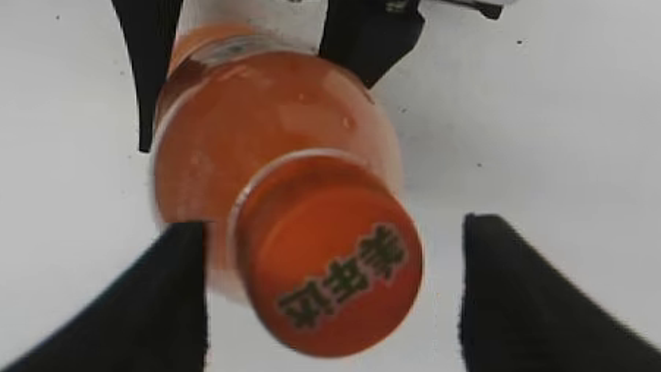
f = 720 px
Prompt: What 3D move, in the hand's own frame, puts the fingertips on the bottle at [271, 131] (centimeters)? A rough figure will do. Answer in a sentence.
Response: Along the gripper's own axes, the bottle at [271, 131] is offset from the fingertips by 1 cm to the left, 2 cm up and 3 cm forward.

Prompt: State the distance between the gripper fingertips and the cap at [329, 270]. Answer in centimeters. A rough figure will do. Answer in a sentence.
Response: The Euclidean distance from the gripper fingertips to the cap at [329, 270] is 1 cm.

